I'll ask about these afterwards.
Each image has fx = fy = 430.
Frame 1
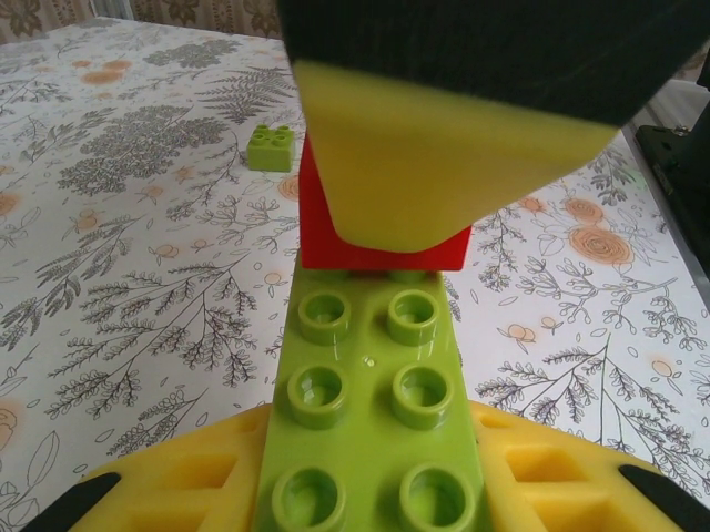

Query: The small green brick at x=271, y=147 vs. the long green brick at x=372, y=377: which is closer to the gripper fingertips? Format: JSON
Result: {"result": "long green brick"}
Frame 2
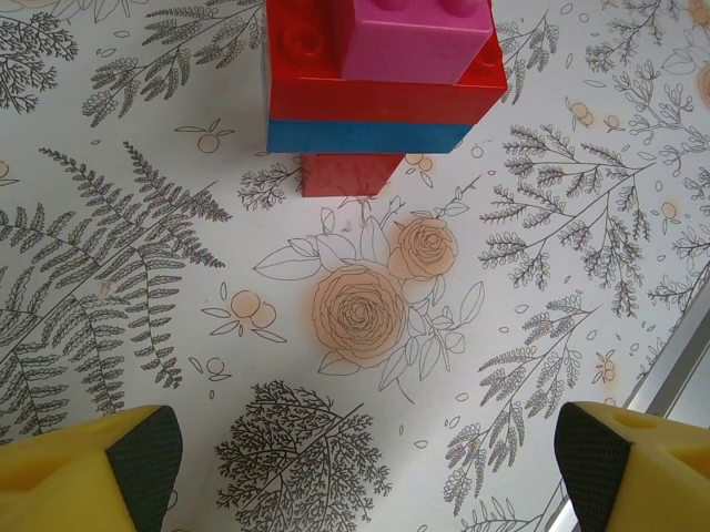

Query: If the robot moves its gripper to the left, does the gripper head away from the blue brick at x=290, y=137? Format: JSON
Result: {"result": false}
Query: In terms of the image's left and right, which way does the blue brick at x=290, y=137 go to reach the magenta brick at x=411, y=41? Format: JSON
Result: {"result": "right"}
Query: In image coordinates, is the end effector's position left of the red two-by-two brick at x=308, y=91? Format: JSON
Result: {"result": false}
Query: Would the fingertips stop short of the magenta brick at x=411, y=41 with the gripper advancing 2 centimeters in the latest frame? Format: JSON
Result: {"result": true}
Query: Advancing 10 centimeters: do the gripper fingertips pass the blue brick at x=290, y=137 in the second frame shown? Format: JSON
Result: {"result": true}
